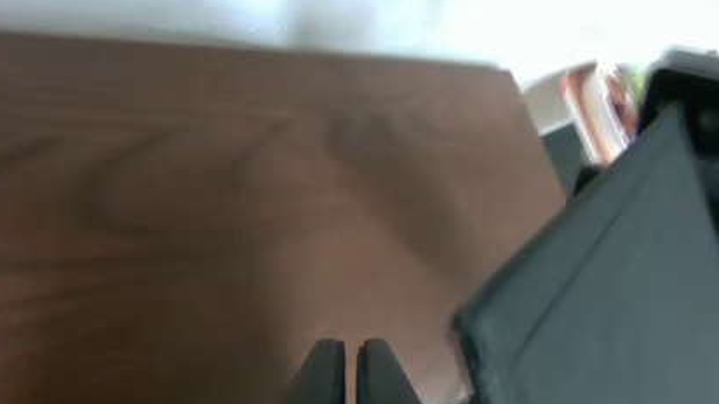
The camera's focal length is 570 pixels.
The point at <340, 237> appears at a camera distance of 472 mm.
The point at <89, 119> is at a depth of 335 mm.
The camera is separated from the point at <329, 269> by 450 mm.
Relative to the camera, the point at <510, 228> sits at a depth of 732 mm.
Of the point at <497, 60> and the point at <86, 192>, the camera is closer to the point at <86, 192>.
